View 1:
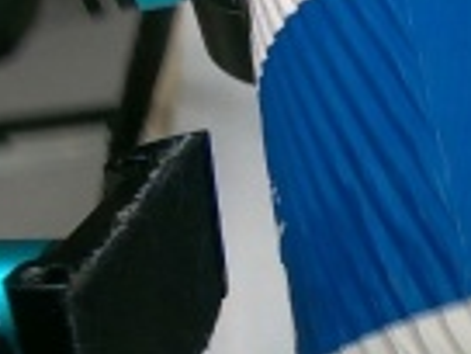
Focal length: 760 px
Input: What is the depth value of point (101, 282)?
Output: 7.7 centimetres.
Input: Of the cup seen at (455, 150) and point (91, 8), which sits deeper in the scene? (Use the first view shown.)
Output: Point (91, 8).
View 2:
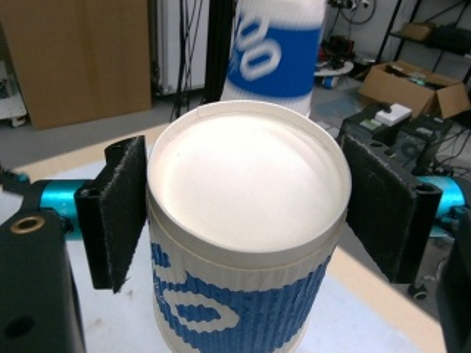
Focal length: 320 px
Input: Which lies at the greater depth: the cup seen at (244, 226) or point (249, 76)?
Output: Point (249, 76).
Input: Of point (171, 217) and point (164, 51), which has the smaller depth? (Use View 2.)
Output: Point (171, 217).
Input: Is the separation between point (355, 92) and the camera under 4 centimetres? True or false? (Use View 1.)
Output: False.
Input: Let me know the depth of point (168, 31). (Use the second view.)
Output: 186.0 centimetres.
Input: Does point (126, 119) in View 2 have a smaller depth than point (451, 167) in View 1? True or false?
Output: False.
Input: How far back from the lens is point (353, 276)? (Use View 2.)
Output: 49.4 centimetres.
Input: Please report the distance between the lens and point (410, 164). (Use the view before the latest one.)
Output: 9.4 centimetres.
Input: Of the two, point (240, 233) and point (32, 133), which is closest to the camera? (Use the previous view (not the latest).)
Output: Point (240, 233).
